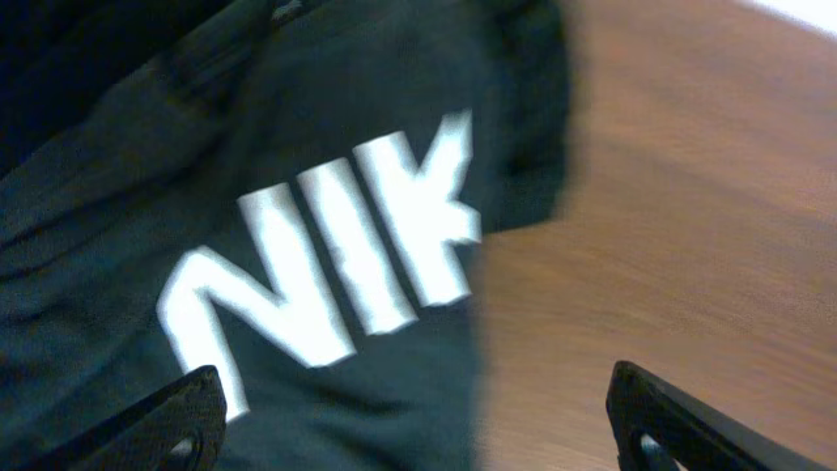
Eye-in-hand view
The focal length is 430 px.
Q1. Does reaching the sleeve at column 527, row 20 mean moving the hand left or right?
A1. Right

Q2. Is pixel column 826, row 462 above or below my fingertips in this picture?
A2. Below

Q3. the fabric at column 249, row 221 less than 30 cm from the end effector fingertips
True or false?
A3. True

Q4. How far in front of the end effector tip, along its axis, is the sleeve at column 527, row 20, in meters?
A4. Roughly 0.211 m

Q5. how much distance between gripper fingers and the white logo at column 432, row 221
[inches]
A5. Roughly 4.7 in

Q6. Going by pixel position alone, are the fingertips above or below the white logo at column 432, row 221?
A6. Below

